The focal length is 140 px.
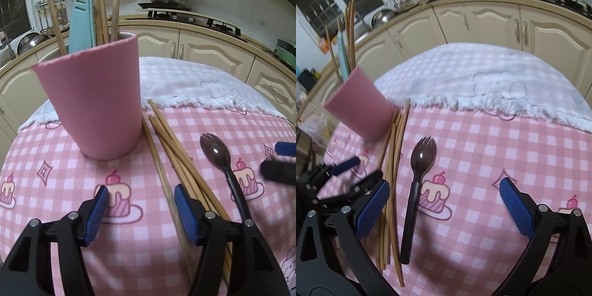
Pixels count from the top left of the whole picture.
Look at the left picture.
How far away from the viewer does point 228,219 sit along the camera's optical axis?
0.335 feet

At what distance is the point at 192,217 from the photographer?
3.05 inches

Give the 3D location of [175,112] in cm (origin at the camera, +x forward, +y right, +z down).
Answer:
(18.4, 3.7, -4.9)

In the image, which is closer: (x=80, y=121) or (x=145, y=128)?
(x=80, y=121)

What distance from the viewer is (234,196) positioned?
0.388 feet

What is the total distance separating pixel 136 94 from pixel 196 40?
27.90 inches

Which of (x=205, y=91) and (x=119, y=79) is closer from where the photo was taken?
(x=119, y=79)

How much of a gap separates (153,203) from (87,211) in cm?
6.0

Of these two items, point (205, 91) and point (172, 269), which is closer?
point (172, 269)

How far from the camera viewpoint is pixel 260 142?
0.521 feet

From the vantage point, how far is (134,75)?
93 millimetres

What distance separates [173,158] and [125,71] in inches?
3.70

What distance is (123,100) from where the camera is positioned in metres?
0.10

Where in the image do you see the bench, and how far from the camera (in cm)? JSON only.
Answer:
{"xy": [53, 157], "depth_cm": 14.3}

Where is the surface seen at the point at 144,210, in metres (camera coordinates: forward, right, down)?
(0.114, -0.003, 0.055)

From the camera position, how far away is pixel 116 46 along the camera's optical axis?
6.2cm

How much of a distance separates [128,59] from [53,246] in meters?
0.17

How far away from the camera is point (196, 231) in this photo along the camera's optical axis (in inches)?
2.64

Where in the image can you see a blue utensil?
(81, 23)
